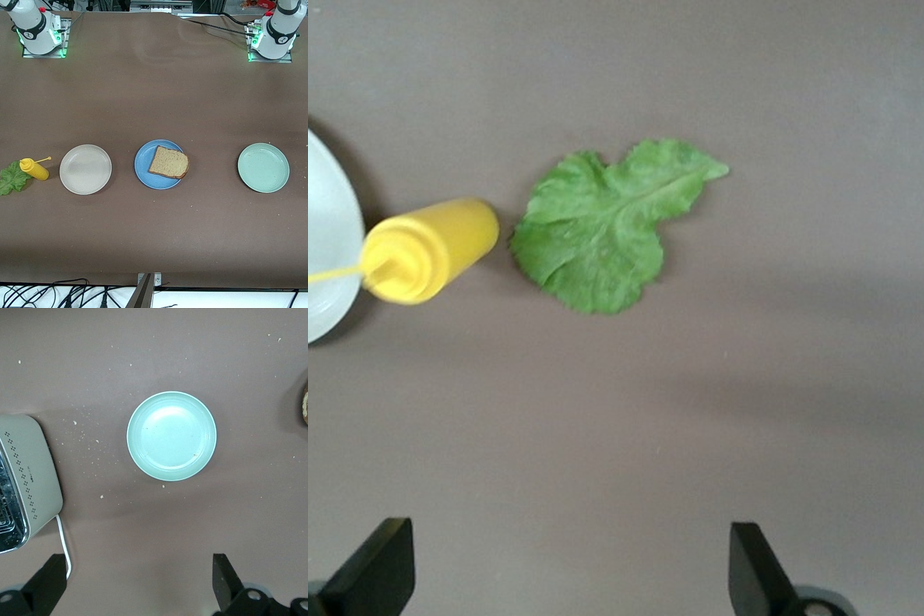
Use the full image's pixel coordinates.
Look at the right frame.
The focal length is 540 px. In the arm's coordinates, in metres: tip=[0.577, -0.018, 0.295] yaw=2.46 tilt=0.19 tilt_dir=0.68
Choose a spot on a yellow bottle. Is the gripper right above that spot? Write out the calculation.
Yellow bottle: pixel (427, 249)
Where the gripper would land: (608, 307)
Error right in the image ~ -0.091 m
Error up in the image ~ 0.066 m
Image right, in the arm's axes = (cos(yaw), sin(yaw)) = (cos(2.46), sin(2.46)) = (-0.777, 0.630)
Image up, in the arm's axes = (-sin(yaw), cos(yaw)) = (-0.630, -0.777)
Move = error right * image right + error up * image up = -0.091 * (-0.777, 0.630) + 0.066 * (-0.630, -0.777) = (0.029, -0.109) m
Goal = tip + move = (0.577, -0.018) + (0.029, -0.109) = (0.606, -0.127) m
Length of the move = sqrt(0.029**2 + (-0.109)**2) = 0.113 m
Lined up (within 0.02 m)? 0.113 >= 0.02, so no
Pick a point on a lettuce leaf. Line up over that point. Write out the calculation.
Lettuce leaf: pixel (606, 224)
Where the gripper would land: (608, 307)
Error right in the image ~ -0.001 m
Error up in the image ~ 0.068 m
Image right, in the arm's axes = (cos(yaw), sin(yaw)) = (cos(2.46), sin(2.46)) = (-0.777, 0.630)
Image up, in the arm's axes = (-sin(yaw), cos(yaw)) = (-0.630, -0.777)
Move = error right * image right + error up * image up = -0.001 * (-0.777, 0.630) + 0.068 * (-0.630, -0.777) = (-0.042, -0.053) m
Goal = tip + move = (0.577, -0.018) + (-0.042, -0.053) = (0.535, -0.071) m
Length of the move = sqrt((-0.042)**2 + (-0.053)**2) = 0.068 m
Lined up already (within 0.02 m)? 0.068 >= 0.02, so no
